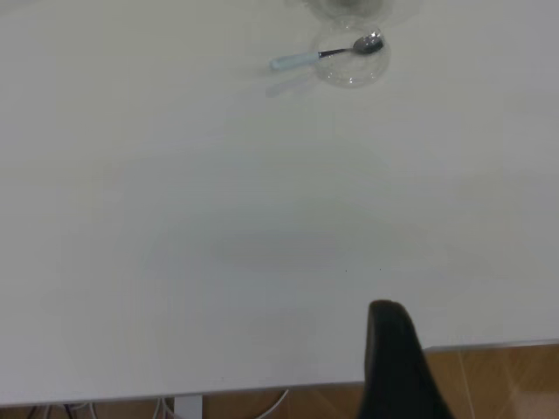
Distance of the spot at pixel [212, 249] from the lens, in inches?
about 19.5 in
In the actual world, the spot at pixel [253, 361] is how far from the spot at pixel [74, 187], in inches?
about 9.7 in
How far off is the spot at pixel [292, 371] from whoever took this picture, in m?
about 0.449 m
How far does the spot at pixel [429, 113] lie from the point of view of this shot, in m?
about 0.559 m
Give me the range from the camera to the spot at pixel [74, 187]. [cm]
about 52.6 cm
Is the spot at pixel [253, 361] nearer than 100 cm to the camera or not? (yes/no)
yes
